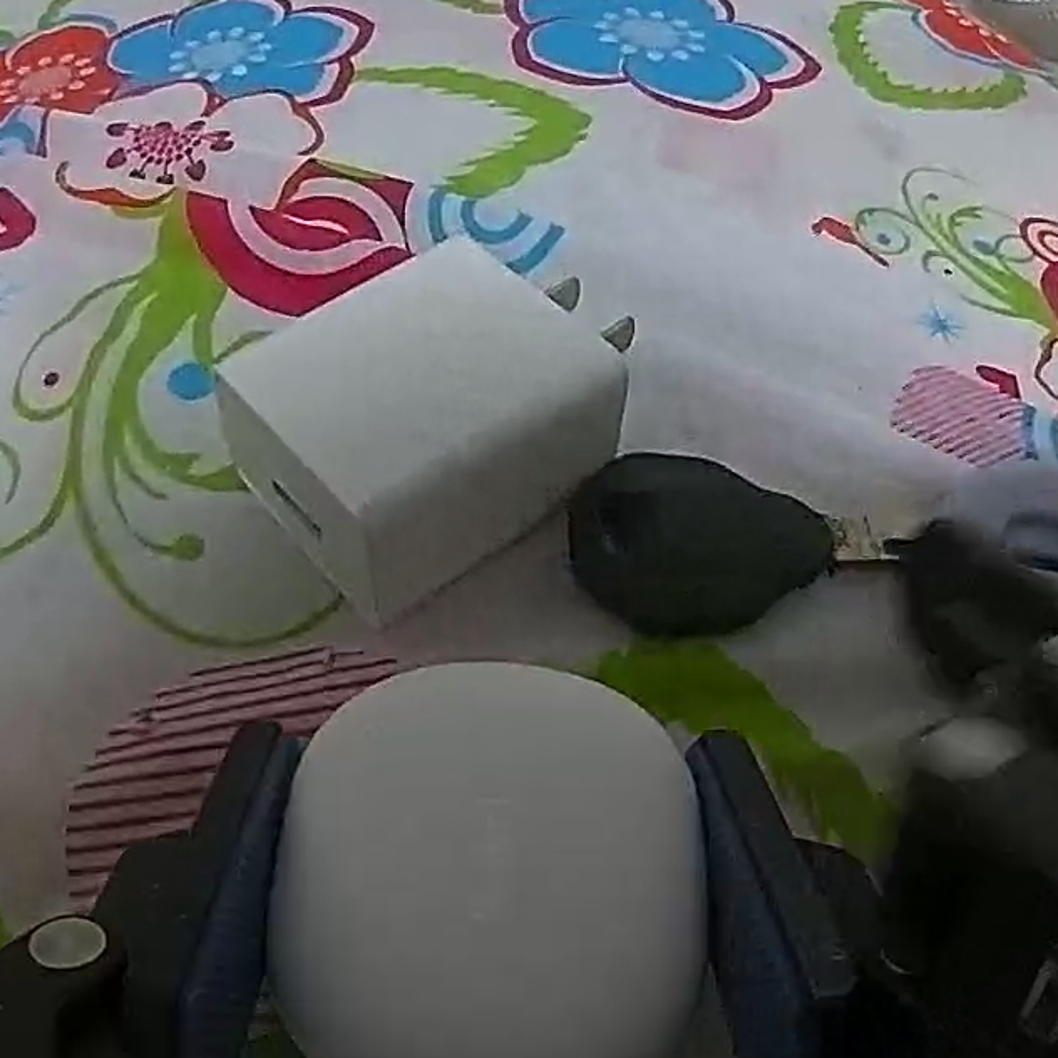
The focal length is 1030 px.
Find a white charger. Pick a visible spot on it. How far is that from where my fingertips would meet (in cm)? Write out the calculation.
Where the fingertips would meet: pixel (478, 755), depth ≈ 13.1 cm
White charger: pixel (429, 414), depth ≈ 13.3 cm
Forward = object depth − fingertip depth = 13.3 − 13.1 = 0.2 cm
Right of the fingertips ≈ -0.6 cm
Down from the fingertips ≈ -4.4 cm
Straight-line distance = √(forward² + right² + down²) = √(0.2² + (-0.6)² + (-4.4)²) = 4.4 cm
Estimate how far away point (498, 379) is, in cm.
13.7
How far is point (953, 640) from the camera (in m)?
0.110
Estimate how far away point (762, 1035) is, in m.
0.075
